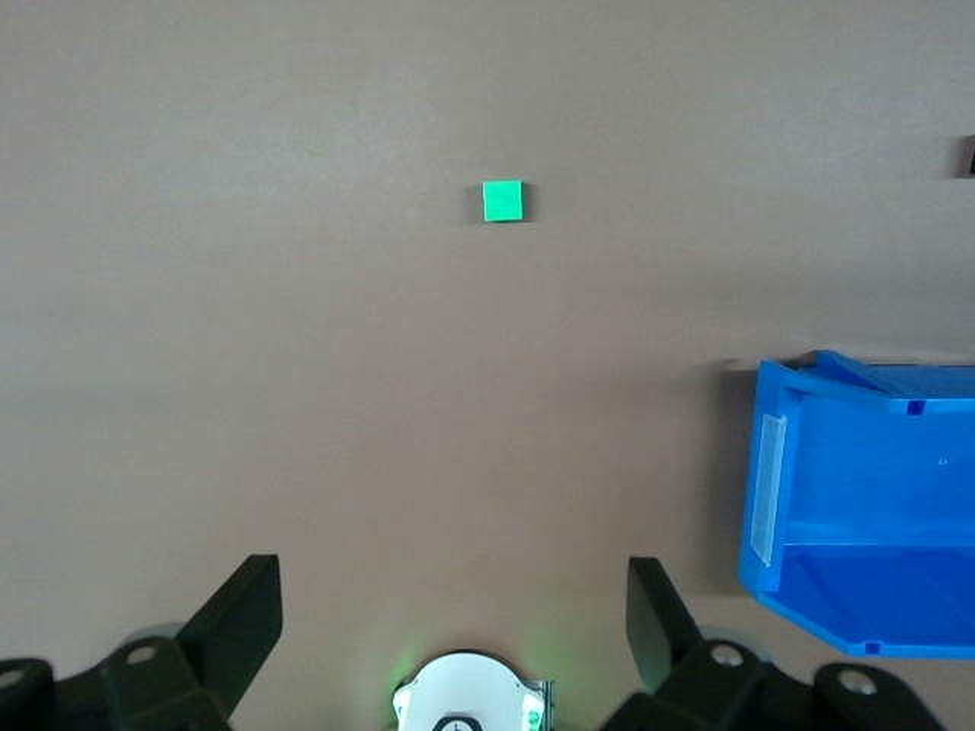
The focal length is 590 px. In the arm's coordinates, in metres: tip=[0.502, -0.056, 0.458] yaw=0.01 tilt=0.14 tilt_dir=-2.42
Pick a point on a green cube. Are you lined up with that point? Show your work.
Green cube: at (500, 200)
Going straight down, the gripper lands at: (528, 352)
Gap right in the picture ≈ -0.023 m
Gap up in the picture ≈ 0.149 m
Picture right, in the arm's axes = (cos(yaw), sin(yaw)) = (cos(0.01), sin(0.01)) = (1.000, 0.010)
Picture up, in the arm's axes = (-sin(yaw), cos(yaw)) = (-0.010, 1.000)
Move = gap right × picture right + gap up × picture up = -0.023 × (1.000, 0.010) + 0.149 × (-0.010, 1.000) = (-0.024, 0.149) m
Goal = tip + move = (0.502, -0.056) + (-0.024, 0.149) = (0.478, 0.093) m
Length of the move = √((-0.024)² + 0.149²) = 0.151 m
Lined up (within 0.02 m)? 0.151 ≥ 0.02, so no
